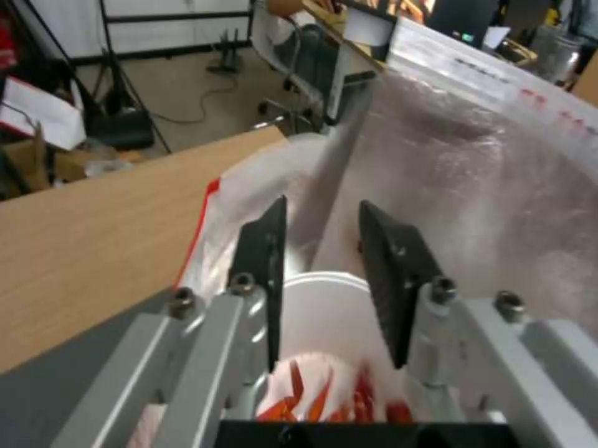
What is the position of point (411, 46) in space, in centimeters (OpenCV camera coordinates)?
(8.6, -10.3, 23.0)

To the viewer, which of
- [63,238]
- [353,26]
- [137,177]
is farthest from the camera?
[353,26]

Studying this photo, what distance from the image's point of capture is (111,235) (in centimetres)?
49.5

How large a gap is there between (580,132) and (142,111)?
2096mm

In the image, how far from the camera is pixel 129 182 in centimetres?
57.2

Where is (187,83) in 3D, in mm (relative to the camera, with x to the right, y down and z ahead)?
(-915, -881, 2477)

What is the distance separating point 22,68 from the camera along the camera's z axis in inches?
70.43

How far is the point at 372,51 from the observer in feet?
3.966

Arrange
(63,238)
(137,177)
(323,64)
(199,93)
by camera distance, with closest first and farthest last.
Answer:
(63,238) < (137,177) < (323,64) < (199,93)

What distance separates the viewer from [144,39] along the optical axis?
8.349 feet

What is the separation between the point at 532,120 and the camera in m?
0.223

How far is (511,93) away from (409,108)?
0.072 metres

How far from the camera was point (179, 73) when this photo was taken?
254.3cm

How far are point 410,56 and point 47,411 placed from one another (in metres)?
0.466

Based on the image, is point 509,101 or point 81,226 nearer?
point 509,101

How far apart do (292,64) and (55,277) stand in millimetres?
1506

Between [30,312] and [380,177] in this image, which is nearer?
[380,177]

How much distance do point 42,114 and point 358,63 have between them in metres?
1.417

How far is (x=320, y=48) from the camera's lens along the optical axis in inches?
62.02

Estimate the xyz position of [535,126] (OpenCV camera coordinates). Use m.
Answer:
(0.176, -0.056, 0.222)

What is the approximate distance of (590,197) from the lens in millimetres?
206

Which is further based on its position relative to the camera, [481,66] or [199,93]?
[199,93]

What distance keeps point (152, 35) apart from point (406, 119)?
2.907 m
